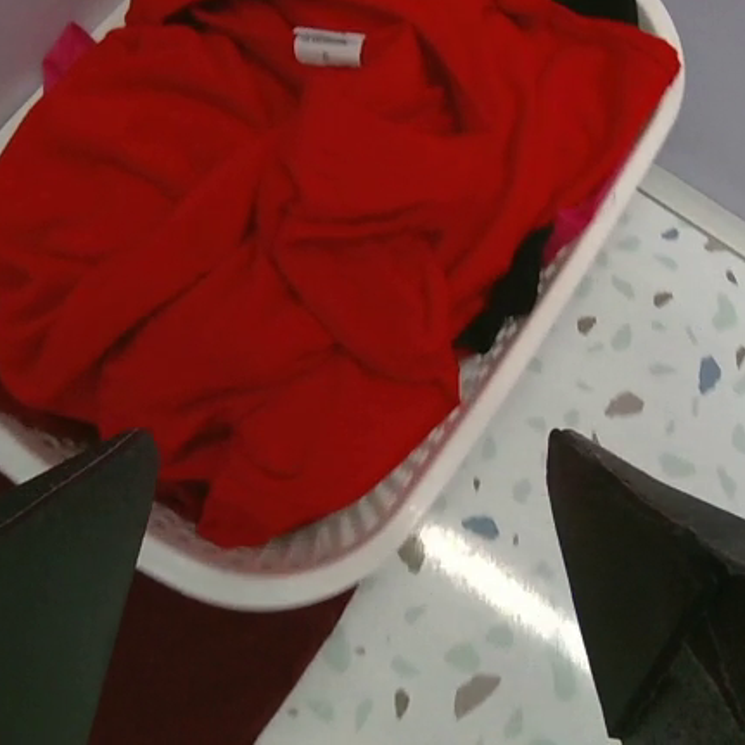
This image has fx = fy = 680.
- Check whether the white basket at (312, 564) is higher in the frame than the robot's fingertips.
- No.
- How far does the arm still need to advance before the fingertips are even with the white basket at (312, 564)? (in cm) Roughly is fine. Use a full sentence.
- Along where the gripper points, the separation between its tips and the white basket at (312, 564) is 3 cm.
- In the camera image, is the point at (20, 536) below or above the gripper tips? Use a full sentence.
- In the camera image, the point at (20, 536) is below the gripper tips.
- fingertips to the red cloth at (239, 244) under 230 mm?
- yes
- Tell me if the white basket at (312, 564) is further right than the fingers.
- no
